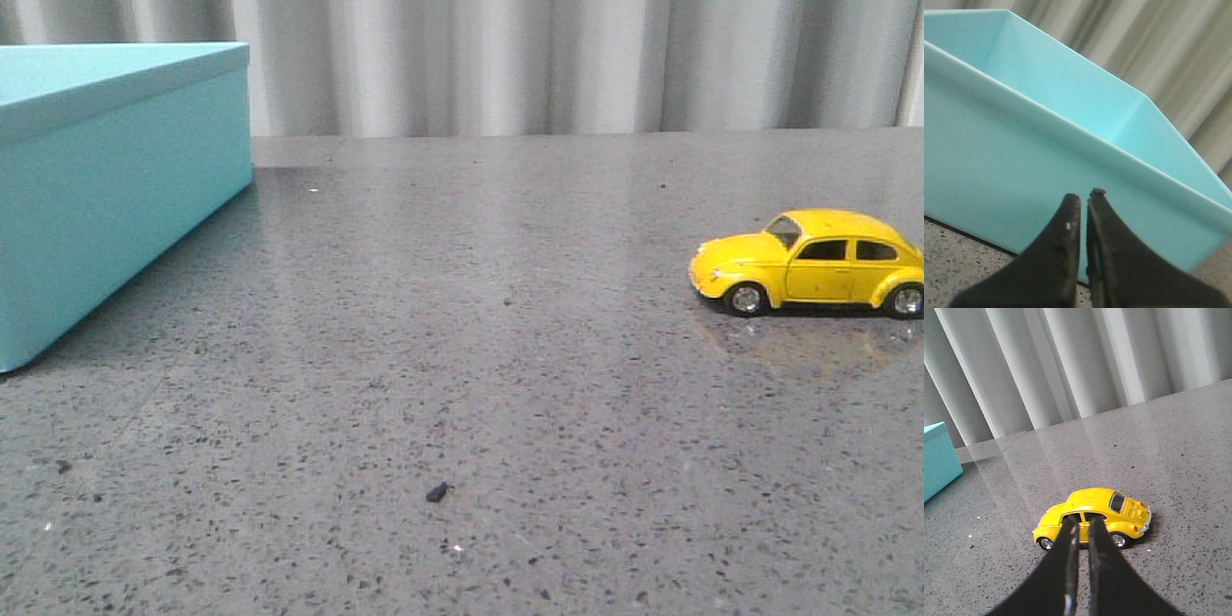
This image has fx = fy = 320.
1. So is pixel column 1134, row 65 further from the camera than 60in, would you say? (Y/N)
N.
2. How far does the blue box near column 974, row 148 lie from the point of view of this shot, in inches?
Approximately 6.8in.
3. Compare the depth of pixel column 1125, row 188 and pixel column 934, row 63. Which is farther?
Pixel column 1125, row 188.
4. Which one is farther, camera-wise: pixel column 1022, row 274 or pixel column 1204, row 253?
Pixel column 1204, row 253.
